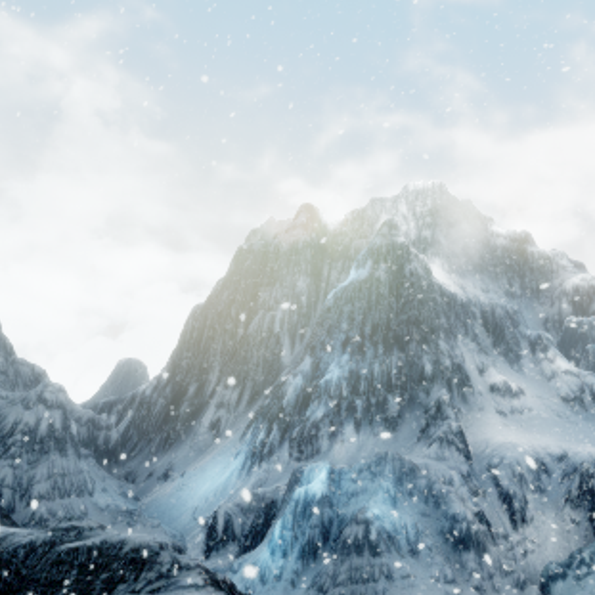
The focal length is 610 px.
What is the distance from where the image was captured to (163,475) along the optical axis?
3867 centimetres

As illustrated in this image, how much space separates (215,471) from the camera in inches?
1401

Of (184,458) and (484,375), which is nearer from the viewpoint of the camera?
(484,375)

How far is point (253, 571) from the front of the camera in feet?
69.0

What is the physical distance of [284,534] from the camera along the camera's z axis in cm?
2117

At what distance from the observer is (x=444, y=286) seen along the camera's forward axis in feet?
142

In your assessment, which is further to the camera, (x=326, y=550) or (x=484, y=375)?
(x=484, y=375)

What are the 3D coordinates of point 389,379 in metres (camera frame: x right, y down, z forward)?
(4.96, 4.17, 32.02)

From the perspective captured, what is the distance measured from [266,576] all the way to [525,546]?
841 cm

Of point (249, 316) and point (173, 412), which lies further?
point (249, 316)

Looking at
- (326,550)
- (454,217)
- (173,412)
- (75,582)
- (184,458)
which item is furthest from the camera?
(454,217)

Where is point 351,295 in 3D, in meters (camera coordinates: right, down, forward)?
(3.35, -0.14, 35.82)

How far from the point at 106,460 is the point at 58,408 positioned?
31.0 feet

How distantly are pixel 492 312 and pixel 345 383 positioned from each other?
42.9 ft

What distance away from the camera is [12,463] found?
28.8 metres

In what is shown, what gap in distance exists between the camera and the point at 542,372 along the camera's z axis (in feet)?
120

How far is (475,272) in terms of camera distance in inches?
1860

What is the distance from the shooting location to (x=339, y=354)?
3402cm

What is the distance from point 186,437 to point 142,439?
3.69m

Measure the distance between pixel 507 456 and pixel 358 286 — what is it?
46.4 ft

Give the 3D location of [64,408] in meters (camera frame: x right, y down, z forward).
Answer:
(-10.18, 4.83, 31.96)

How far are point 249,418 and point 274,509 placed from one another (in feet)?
53.2

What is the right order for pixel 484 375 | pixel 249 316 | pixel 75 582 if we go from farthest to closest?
pixel 249 316, pixel 484 375, pixel 75 582
